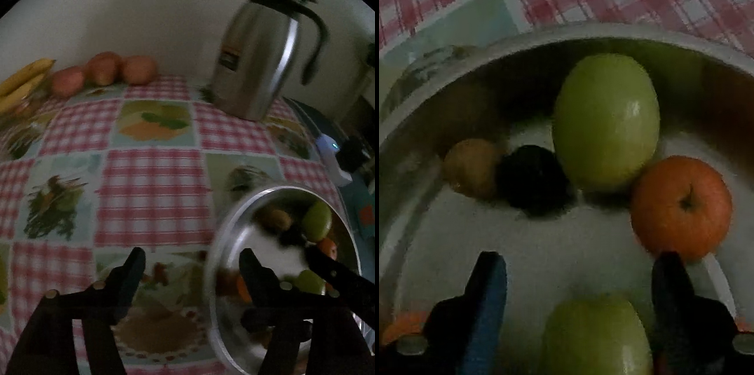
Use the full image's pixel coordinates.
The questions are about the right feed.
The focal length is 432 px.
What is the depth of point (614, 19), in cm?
20.1
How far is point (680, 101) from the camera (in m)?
0.166
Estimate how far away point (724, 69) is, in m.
0.148
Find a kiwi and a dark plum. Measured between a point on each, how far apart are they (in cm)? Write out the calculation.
Kiwi: pixel (473, 167), depth: about 16.7 cm
Dark plum: pixel (533, 180), depth: about 16.3 cm
Gap in the image plane: about 2.5 cm
Depth gap = 16.7 - 16.3 = 0.4 cm
Total distance = sqrt(gap in the image plane^2 + depth gap^2) = sqrt(2.5^2 + 0.4^2) = 2.5 cm
